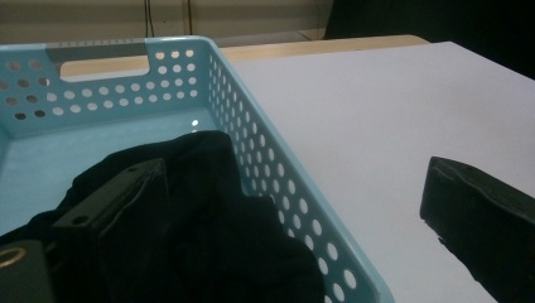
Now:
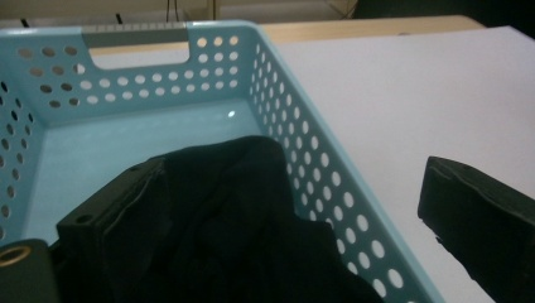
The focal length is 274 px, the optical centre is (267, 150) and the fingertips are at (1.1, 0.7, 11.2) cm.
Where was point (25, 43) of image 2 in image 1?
out of view
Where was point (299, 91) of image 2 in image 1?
[248, 96]
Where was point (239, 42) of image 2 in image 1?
[194, 54]
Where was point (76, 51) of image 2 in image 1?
[40, 65]
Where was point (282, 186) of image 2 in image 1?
[229, 170]
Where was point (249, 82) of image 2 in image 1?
[207, 91]
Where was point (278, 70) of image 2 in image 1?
[230, 78]
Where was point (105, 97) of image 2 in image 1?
[70, 109]
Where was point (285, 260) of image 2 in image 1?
[228, 229]
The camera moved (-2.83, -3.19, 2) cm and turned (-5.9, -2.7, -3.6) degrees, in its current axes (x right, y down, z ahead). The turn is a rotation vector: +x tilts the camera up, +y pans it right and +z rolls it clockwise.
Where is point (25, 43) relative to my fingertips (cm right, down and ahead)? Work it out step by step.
Same point in image 1: out of view, so can't triangulate
Depth by eye ≈ 20.2 cm
Right of the camera = (x - centre x) * depth / focal length = (25 - 267) * 20.2 / 274 = -17.8 cm
Down from the camera = (y - centre y) * depth / focal length = (43 - 150) * 20.2 / 274 = -7.9 cm
Offset = (right, down, depth) - fingertips = (-17.8, -7.9, 20.2) - (1.1, 0.7, 11.2) = (-18.9, -8.6, 9.0) cm
Between the fingers? no
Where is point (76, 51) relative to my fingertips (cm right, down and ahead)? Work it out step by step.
Same point in image 1: (40, 65)
Lens distortion: small
With the camera's turn undone = (40, 65) rotated by (5.9, 2.7, 3.6) degrees = (59, 23)
Shift in y = 23 - 51 = -28 px
Pixels from centre = 23 - 150 = -127 px
Depth = (focal length * move down - pixels from centre * move ahead) / shift = (274 * (-3.19) - (-127) * 2) / (-28) = (-874.06 - (-254)) / (-28) = -620.06 / (-28) = 22.1 cm
Right of the camera ≈ -15.6 cm
Down from the camera ≈ -8.1 cm
Offset = (right, down, depth) - fingertips = (-15.6, -8.1, 22.1) - (1.1, 0.7, 11.2) = (-16.7, -8.8, 10.9) cm
Between the fingers? no
